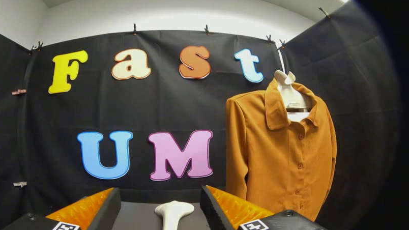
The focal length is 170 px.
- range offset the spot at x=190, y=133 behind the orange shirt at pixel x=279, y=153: 51.4 centimeters
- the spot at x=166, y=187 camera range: 86.0 centimeters
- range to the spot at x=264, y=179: 40.4 centimeters
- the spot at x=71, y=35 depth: 81.2 centimeters
